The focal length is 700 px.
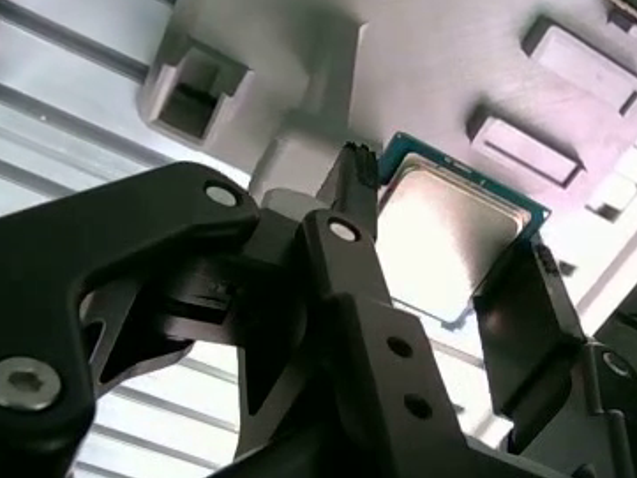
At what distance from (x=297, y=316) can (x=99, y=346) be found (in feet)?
0.091

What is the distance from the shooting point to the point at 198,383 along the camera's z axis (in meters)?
0.438

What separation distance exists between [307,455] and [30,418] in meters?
0.028

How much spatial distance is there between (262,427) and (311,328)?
0.018 m

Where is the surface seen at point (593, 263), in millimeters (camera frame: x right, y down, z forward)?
(153, 14, 376)

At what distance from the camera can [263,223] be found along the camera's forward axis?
0.116 metres

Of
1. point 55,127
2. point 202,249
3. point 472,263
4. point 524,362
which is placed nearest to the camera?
point 202,249

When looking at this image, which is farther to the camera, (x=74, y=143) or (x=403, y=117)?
(x=74, y=143)

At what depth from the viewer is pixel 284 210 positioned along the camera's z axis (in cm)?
12.4

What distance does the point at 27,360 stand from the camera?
0.226 feet

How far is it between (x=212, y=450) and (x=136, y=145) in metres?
0.218

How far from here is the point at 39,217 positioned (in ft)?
0.290

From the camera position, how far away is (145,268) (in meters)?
0.094

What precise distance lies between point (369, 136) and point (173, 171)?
0.782ft

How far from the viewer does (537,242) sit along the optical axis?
0.484 ft

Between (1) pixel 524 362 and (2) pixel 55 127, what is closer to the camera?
(1) pixel 524 362

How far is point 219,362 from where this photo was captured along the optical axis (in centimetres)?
42.9

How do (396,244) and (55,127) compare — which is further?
(55,127)

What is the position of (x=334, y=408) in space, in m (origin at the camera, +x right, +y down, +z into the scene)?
(0.002, 0.021, 0.085)

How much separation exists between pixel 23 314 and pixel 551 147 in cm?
29.8

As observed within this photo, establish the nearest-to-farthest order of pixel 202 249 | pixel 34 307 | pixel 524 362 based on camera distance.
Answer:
pixel 34 307, pixel 202 249, pixel 524 362

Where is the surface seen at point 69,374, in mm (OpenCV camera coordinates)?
(-24, 13, 69)

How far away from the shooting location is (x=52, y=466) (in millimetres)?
65
